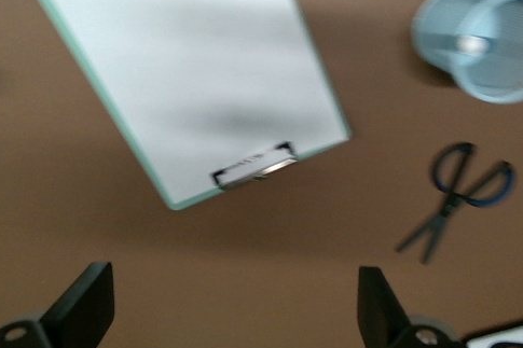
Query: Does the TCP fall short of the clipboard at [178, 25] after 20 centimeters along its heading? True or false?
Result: true
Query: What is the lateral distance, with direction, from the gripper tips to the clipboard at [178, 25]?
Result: 7.4 centimeters to the left
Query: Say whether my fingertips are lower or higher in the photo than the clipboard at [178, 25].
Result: lower
